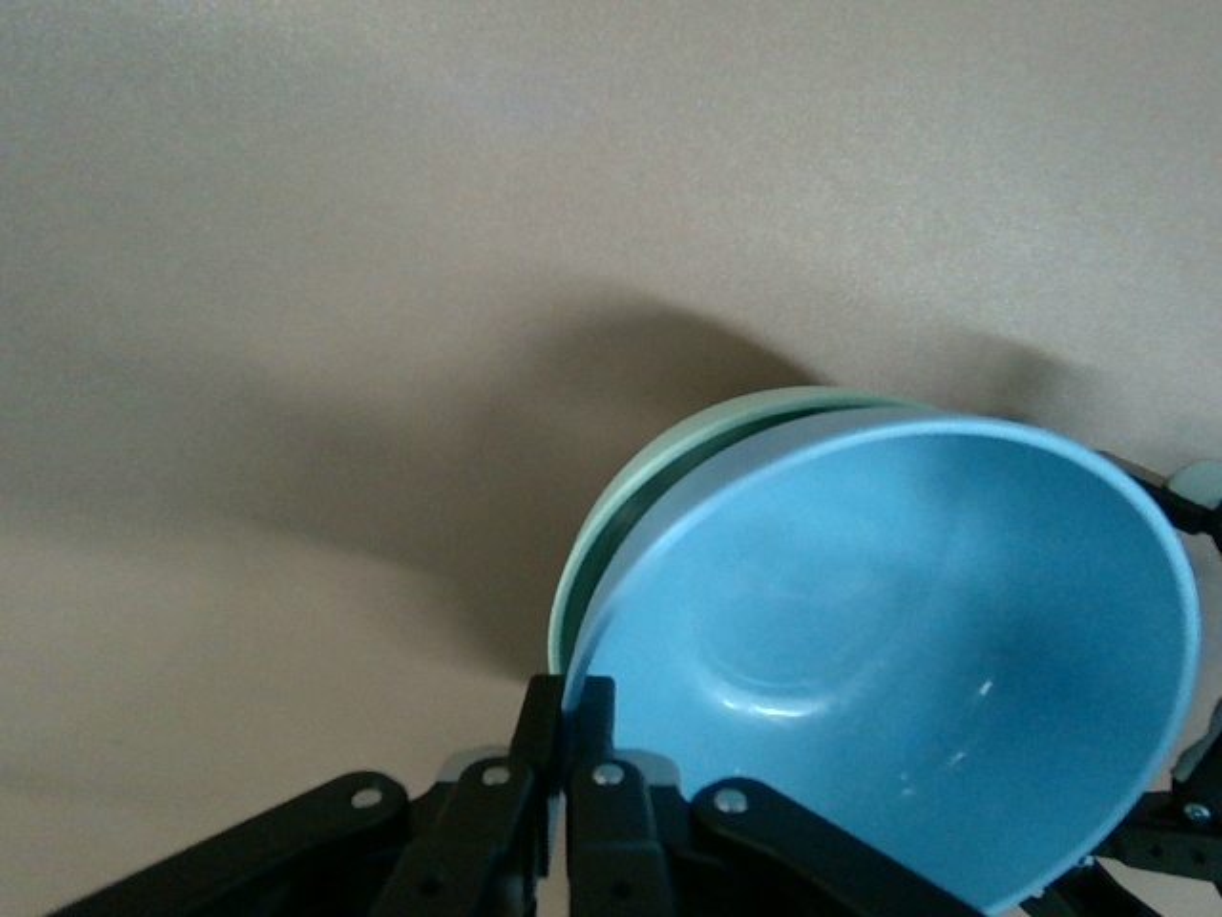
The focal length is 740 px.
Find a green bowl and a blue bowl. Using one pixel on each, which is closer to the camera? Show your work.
Green bowl: at (697, 438), depth: about 16.2 cm
Blue bowl: at (913, 619), depth: about 19.2 cm
Compare the depths: 16.2 < 19.2
Closer to the camera: green bowl
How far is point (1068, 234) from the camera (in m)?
0.21
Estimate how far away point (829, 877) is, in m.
0.09
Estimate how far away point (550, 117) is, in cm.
18.8
